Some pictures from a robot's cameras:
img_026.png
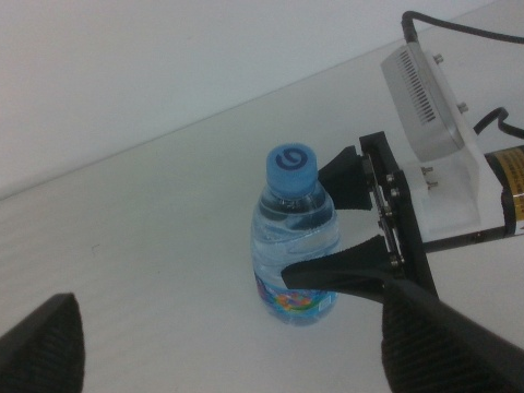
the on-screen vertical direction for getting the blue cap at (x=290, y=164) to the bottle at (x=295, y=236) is down
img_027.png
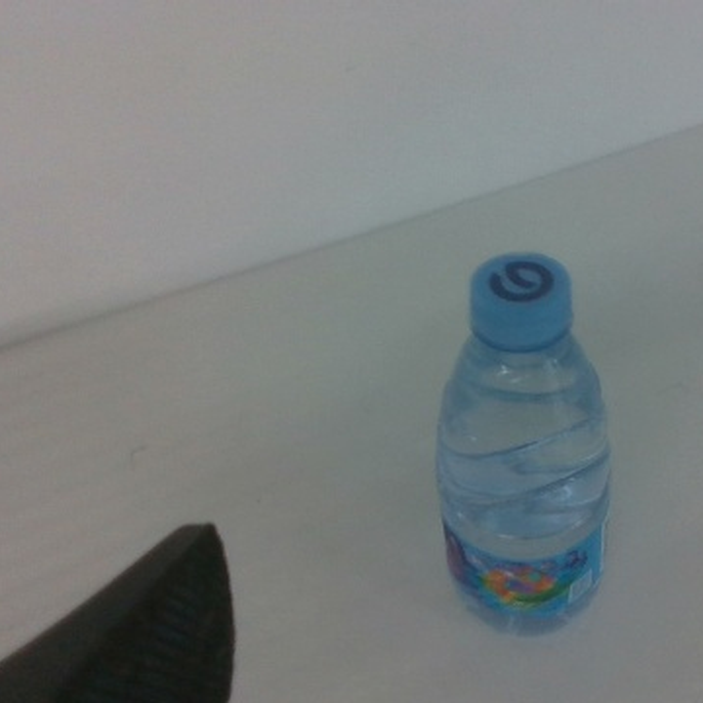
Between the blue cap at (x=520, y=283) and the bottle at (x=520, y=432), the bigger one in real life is the bottle.
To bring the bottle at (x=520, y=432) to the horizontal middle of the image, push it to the left.
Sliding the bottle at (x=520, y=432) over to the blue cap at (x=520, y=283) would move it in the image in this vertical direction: up.
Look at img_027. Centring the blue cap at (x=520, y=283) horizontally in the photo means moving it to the left.
